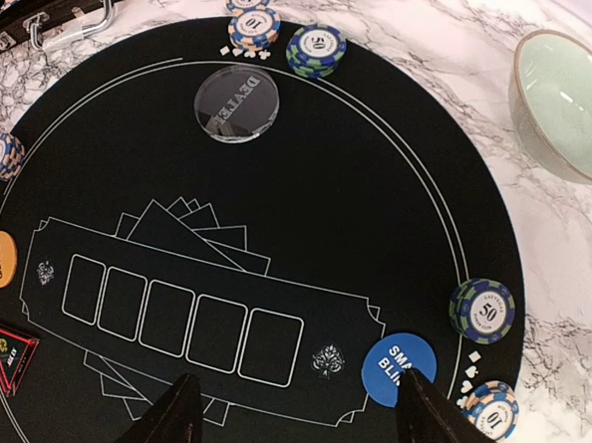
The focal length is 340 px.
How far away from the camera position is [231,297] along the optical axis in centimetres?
21.0

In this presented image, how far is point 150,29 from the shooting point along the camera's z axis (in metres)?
0.256

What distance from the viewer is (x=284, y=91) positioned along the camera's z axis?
236 mm

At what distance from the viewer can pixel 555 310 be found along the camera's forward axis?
200mm

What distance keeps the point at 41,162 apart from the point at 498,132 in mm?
374

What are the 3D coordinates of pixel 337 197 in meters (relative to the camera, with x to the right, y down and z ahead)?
(0.026, -0.015, 0.220)

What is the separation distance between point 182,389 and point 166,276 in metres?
0.143

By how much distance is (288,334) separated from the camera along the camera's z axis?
20.4cm

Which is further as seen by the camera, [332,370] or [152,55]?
[152,55]

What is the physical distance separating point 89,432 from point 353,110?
311 mm

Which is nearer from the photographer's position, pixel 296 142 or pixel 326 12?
pixel 296 142

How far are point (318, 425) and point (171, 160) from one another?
8.00 inches

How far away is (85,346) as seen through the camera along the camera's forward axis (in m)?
0.206

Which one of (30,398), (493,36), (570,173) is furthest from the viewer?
(493,36)

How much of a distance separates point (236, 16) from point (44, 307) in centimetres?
27.4

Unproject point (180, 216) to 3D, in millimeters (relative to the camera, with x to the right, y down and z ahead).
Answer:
(-77, -3, 221)

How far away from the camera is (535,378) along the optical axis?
0.629 ft

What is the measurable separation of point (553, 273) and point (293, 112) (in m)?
0.227

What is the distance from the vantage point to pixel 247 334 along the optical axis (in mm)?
205

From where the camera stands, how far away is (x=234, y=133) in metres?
0.224

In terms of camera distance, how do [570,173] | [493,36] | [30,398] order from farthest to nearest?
[493,36], [30,398], [570,173]

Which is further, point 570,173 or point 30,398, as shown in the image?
point 30,398

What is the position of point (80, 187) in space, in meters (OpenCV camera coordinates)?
(-0.166, -0.026, 0.229)
